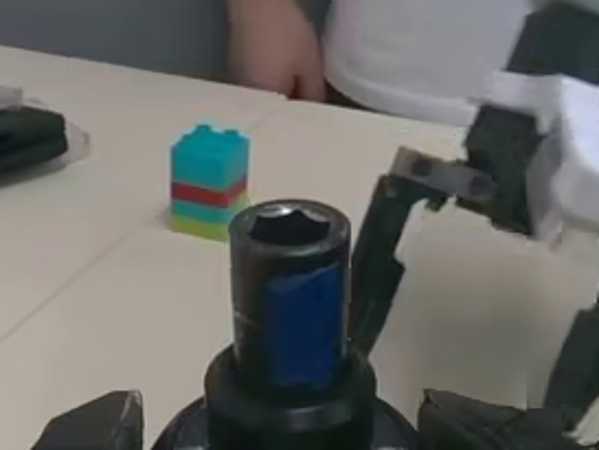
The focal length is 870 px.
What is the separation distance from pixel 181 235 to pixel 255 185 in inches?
3.16

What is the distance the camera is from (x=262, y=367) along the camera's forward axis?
7.9cm

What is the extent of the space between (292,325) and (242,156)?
377mm

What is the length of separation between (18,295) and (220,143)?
4.90 inches

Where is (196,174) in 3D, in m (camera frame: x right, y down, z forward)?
(-0.052, -0.024, 0.441)

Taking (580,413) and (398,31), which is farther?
(398,31)

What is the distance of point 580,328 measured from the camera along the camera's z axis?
27.2cm

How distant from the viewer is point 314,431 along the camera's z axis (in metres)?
0.077

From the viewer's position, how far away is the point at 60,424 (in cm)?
8.2

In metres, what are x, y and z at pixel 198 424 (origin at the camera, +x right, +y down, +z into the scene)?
(-0.010, 0.021, 0.088)

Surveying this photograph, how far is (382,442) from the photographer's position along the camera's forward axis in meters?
0.087

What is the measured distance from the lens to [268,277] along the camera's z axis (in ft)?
0.250

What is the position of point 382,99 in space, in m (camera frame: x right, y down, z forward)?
(0.064, -0.096, 0.713)

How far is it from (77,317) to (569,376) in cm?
21.6

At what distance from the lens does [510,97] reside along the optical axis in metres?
0.275

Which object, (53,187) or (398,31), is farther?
(398,31)

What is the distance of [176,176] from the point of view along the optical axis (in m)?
0.444

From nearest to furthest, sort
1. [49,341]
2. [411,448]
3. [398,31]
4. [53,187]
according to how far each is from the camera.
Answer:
[411,448]
[49,341]
[53,187]
[398,31]

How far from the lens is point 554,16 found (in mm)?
305

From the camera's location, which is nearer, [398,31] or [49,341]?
[49,341]

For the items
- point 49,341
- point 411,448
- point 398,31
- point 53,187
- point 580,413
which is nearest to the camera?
point 411,448

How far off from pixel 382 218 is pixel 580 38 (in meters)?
0.084
